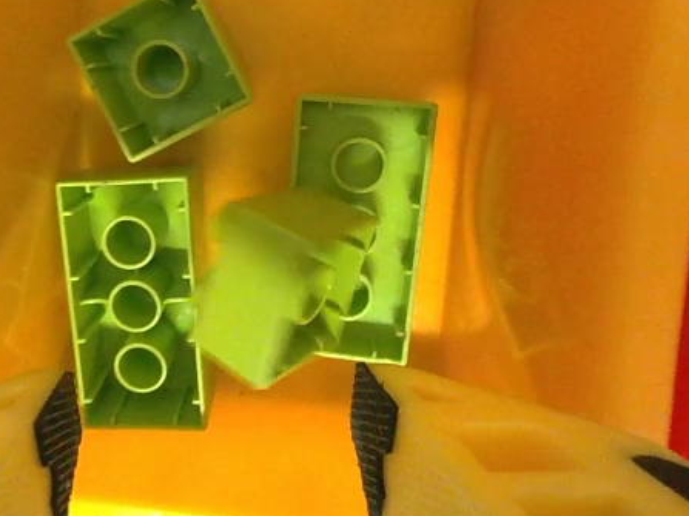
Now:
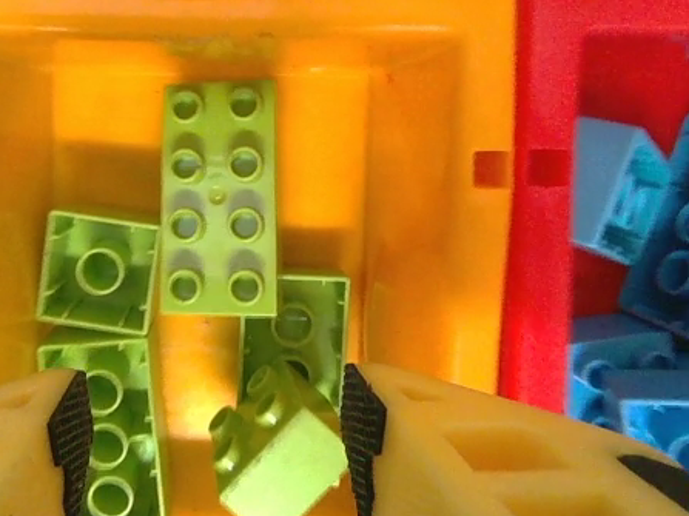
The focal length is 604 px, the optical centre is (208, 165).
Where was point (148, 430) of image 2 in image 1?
[186, 292]
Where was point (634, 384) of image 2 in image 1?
out of view
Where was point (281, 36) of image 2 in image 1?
out of view
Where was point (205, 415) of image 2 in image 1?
hidden
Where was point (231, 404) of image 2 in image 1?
hidden
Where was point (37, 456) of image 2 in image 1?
on the gripper
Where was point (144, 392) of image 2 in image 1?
[182, 247]
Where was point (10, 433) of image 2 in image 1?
on the gripper
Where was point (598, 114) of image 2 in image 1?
out of view
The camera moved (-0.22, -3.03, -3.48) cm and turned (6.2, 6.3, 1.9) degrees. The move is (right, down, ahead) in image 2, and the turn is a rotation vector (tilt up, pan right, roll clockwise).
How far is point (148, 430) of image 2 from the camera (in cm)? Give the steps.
In image 1: (186, 292)
Lens distortion: small
With the camera's turn undone = (186, 292) rotated by (-6.2, -6.3, -1.9) degrees = (123, 366)
Parallax in y = 366 - 430 = -64 px
Pixels from centre = 366 - 165 = 201 px
Depth = (focal length × move down - pixels from centre × move ahead) / parallax = (604 × (-3.03) - 201 × (-3.48)) / (-64) = (-1830.12 - (-699.48)) / (-64) = -1130.64 / (-64) = 17.7 cm
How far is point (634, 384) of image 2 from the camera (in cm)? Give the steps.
In image 1: out of view, so can't triangulate
Depth by eye ≈ 15.0 cm
